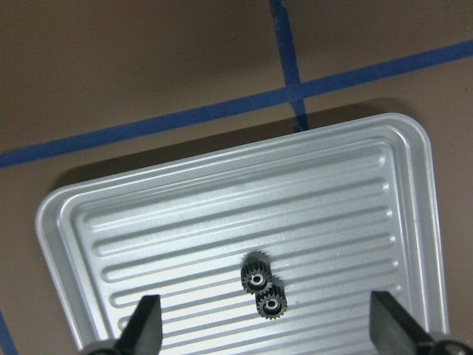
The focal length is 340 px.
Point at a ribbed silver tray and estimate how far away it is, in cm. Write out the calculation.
Location: (222, 200)
Opposite edges: (62, 304), (439, 224)
Span in pixels = √((439 - 62)² + (304 - 224)²) = 385 px
Physical span ≈ 27.0 cm
Distance from the camera = focal length × physical span / span in pixels = 340 × 27.0 / 385 = 23.8 cm
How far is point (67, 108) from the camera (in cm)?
21.9
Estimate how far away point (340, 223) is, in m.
0.24
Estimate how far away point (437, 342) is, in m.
0.11
